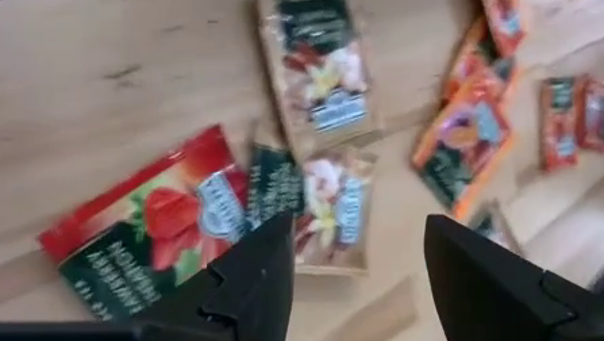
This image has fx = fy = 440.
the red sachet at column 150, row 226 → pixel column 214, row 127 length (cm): 4.7
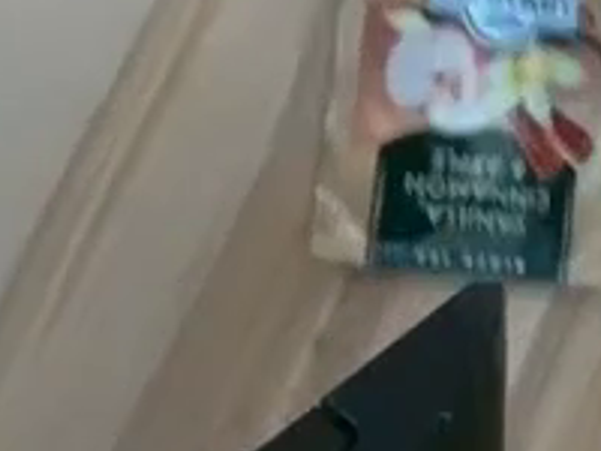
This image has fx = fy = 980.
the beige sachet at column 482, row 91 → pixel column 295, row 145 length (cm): 4.1
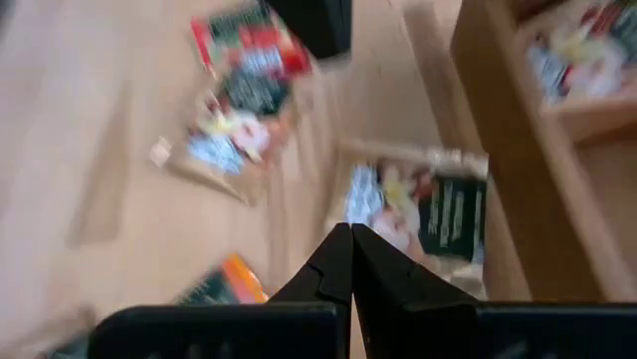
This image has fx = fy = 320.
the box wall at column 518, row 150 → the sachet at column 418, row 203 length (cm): 4.9
